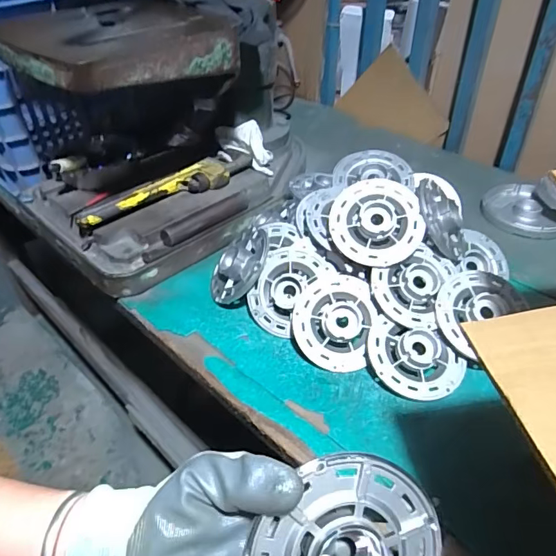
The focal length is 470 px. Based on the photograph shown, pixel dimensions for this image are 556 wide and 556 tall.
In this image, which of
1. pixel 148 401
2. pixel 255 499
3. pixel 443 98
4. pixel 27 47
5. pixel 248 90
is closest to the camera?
pixel 255 499

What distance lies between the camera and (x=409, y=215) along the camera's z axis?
567mm

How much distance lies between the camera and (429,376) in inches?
20.83

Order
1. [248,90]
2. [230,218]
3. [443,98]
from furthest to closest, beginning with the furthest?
1. [443,98]
2. [248,90]
3. [230,218]

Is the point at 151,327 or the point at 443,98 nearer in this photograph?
the point at 151,327

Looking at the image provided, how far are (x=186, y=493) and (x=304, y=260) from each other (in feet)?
1.190

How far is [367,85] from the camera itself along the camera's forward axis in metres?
1.072

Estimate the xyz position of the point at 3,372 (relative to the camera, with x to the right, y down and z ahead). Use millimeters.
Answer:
(-845, 292, 1452)

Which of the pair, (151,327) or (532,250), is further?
(532,250)

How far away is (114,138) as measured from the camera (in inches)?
32.30

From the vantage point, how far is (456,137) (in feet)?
3.202

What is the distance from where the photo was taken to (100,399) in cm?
135.5

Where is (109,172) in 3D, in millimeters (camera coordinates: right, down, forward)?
(-264, -166, 739)

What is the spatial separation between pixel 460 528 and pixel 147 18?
722 millimetres

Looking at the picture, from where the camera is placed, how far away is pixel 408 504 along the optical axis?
0.898 feet

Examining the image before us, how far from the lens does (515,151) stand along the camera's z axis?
905 mm

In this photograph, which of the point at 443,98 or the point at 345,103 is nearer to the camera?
the point at 443,98

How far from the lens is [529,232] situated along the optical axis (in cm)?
74.8

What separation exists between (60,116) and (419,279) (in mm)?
672

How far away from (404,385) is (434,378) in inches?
1.58

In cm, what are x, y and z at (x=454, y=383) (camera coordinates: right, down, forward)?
(19.4, 11.6, 51.8)

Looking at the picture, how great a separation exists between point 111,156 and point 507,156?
735 millimetres

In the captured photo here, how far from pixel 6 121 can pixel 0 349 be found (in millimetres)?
1027
